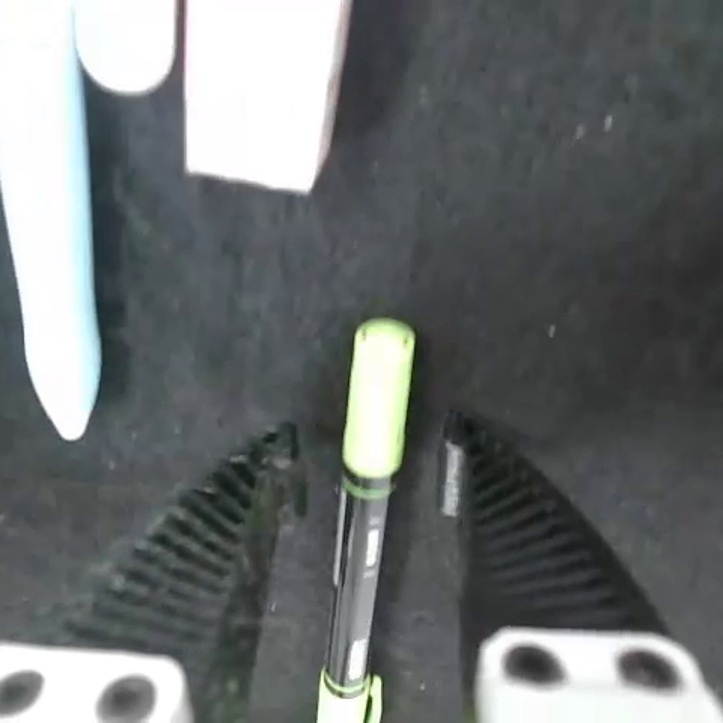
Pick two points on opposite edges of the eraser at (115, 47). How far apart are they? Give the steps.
Real size ≈ 1.4 cm
Endpoints: (77, 47), (175, 47)
Size in pixels = 175 - 77 = 98 px
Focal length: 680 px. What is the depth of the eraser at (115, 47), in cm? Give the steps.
Distance from the camera = focal length · real size / size in pixels = 680 · 1.4 / 98 = 9.7 cm
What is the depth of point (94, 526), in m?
0.15
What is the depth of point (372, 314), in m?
0.11
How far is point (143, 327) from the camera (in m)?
0.12
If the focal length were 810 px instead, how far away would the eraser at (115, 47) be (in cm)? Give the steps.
Distance from the camera = focal length · real size / size in pixels = 810 · 1.4 / 98 = 11.6 cm
